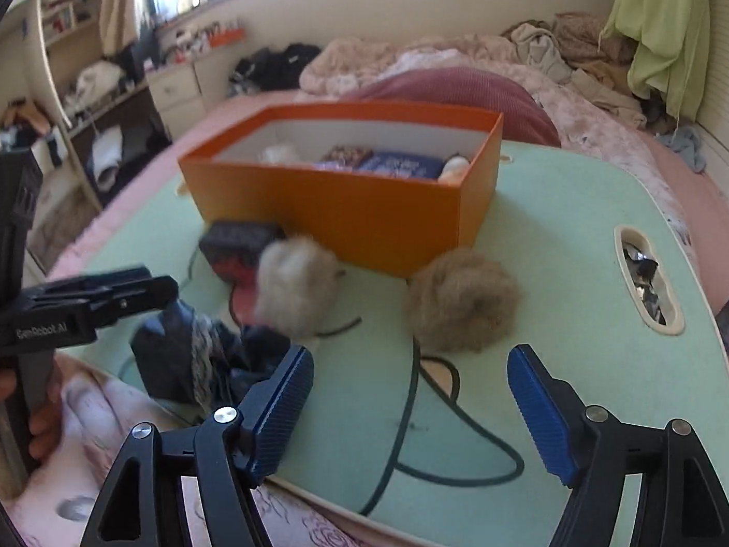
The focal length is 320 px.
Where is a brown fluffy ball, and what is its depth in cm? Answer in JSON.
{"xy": [463, 300], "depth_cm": 13.6}
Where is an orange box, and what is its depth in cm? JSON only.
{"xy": [388, 225], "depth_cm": 16.4}
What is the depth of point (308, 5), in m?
1.042
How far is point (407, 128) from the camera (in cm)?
25.5
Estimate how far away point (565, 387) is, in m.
0.080
